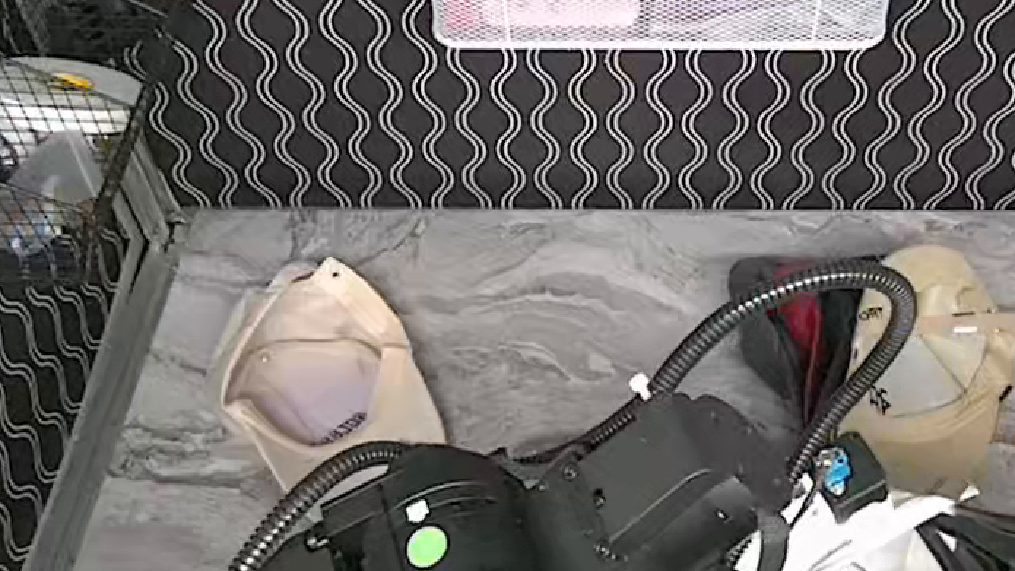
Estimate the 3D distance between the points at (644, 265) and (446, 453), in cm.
77.7
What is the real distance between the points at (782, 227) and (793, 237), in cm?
1.8
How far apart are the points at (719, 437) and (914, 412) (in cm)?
62.7
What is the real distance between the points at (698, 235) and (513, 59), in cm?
28.2
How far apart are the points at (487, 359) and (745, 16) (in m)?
0.42
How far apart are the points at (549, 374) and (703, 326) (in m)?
0.70
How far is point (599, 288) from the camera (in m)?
1.17
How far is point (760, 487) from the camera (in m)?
0.42
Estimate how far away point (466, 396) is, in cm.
107.4
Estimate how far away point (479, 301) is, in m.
1.16
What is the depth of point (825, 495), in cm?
49.7
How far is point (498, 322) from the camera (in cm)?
114.1
